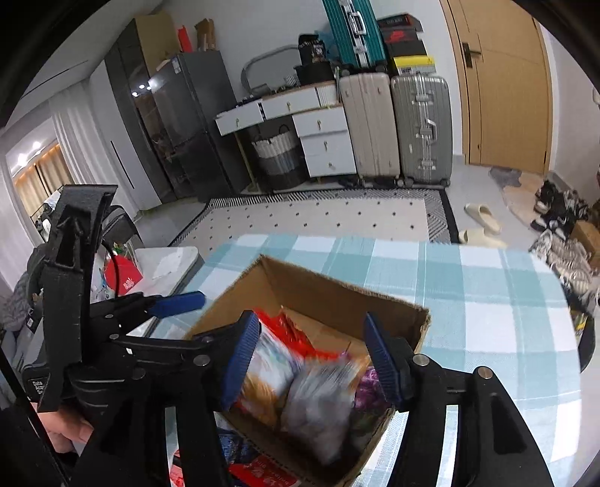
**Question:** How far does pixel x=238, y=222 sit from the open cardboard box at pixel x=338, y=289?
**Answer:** My estimate is 1.738 m.

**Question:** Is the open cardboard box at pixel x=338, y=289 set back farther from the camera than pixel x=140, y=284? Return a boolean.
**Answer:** False

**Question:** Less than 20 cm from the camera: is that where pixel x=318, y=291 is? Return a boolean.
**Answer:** False

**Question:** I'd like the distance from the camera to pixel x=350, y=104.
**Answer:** About 1.332 m.

